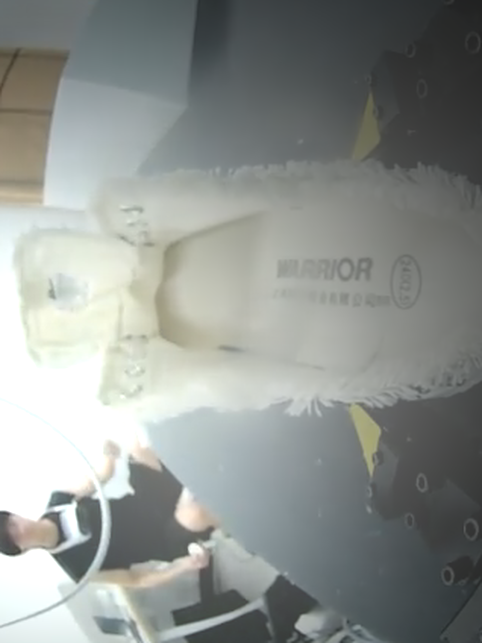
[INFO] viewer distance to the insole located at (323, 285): 12.1 cm.
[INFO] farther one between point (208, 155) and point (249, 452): Point (208, 155).
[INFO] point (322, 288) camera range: 12.2 cm.
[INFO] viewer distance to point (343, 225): 11.2 cm.
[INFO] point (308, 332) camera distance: 12.8 cm.
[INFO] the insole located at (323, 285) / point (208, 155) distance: 18.7 cm.
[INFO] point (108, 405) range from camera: 11.1 cm.
